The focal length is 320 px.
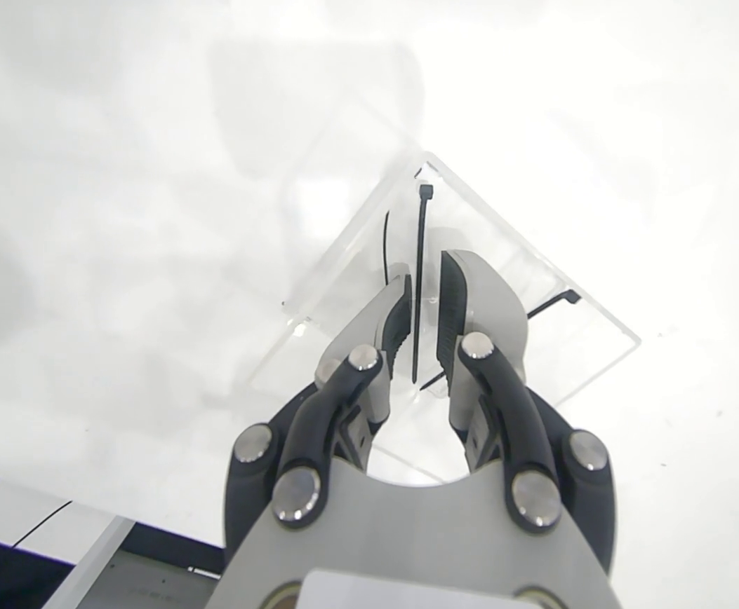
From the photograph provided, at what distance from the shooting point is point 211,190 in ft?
0.399

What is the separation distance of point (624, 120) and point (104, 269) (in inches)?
8.09

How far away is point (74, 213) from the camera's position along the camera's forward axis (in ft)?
0.433

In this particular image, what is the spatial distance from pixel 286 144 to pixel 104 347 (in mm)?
126

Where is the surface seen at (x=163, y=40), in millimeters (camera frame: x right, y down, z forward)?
(-62, -82, 99)

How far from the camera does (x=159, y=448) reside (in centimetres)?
19.7

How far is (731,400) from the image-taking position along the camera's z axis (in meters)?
0.148

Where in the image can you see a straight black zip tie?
(422,242)

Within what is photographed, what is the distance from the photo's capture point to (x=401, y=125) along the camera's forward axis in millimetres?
102

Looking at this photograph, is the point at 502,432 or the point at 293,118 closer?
the point at 502,432

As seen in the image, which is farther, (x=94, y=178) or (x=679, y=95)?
(x=94, y=178)

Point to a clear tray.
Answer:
[505,235]

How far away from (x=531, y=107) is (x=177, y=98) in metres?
0.118

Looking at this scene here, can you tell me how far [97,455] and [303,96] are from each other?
0.216m

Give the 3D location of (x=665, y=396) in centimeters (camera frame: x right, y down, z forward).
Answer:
(15.9, 5.0, 15.0)

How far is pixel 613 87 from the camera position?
8.7cm

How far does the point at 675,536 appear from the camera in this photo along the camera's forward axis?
0.698 ft

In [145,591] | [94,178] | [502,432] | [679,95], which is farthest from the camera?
[145,591]

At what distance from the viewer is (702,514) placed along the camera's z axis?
0.199m
